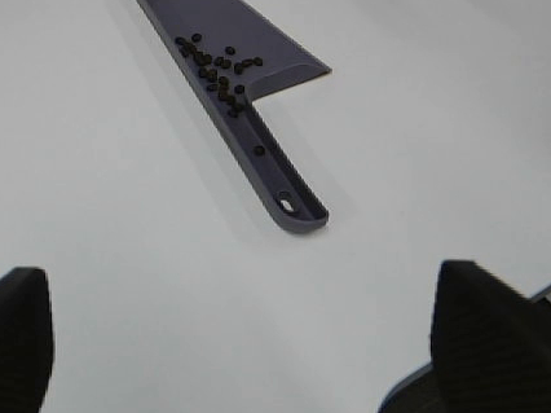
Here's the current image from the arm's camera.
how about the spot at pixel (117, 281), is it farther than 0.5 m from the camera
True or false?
false
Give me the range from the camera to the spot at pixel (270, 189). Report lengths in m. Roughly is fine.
0.45 m
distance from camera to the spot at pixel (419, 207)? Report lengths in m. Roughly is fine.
0.45 m
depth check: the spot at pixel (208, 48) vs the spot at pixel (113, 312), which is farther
the spot at pixel (208, 48)
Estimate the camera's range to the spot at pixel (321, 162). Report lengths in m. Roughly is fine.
0.48 m
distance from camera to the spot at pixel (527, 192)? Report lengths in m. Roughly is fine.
0.46 m
